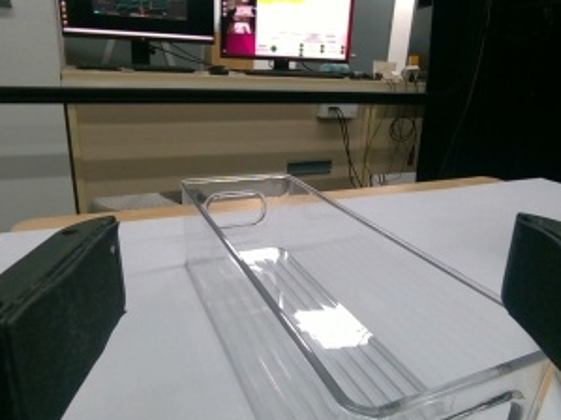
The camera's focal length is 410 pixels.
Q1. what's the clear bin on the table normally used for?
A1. storing and organizing small items

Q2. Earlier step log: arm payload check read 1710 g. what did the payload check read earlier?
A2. The payload check read 1710 g.

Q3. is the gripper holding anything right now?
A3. No, the jaws are open and don't appear to be holding anything.

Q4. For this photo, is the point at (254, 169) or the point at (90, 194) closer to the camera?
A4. The point at (90, 194) is nearer.

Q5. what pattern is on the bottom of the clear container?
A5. parallel ridges or lines

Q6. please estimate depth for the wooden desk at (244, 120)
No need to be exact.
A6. 1.6m.

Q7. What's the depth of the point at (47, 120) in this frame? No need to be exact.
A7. Depth: 1.3m.

